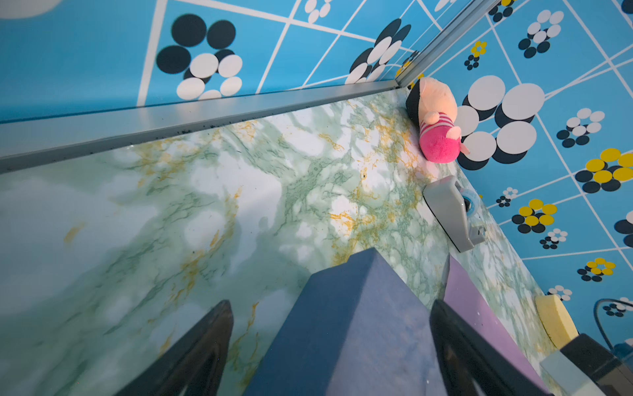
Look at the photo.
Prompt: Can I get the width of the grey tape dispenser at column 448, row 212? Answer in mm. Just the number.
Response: 60

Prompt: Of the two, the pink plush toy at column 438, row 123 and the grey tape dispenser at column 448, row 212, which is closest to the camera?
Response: grey tape dispenser

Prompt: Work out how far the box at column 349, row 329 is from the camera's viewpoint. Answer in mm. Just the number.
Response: 107

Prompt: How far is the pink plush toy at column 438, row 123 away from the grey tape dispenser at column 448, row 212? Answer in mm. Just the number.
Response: 168

